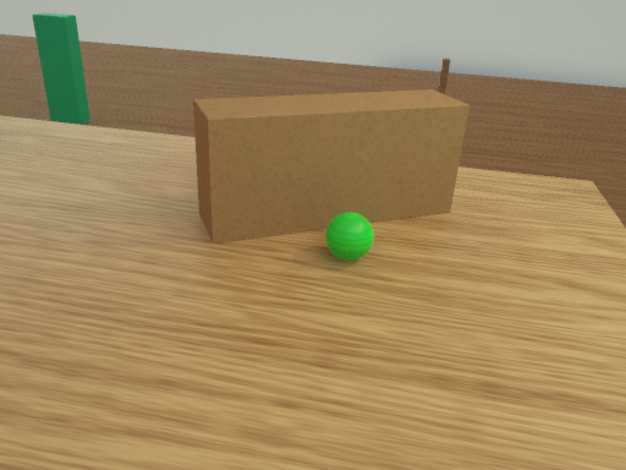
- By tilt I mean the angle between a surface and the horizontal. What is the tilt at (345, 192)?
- 90°.
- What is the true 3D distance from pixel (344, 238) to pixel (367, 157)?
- 4 inches.
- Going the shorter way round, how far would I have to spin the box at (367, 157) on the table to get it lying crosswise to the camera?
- 21°.
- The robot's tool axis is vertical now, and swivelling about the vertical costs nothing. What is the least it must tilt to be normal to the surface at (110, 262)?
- 0°.
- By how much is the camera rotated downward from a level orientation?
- 27°.
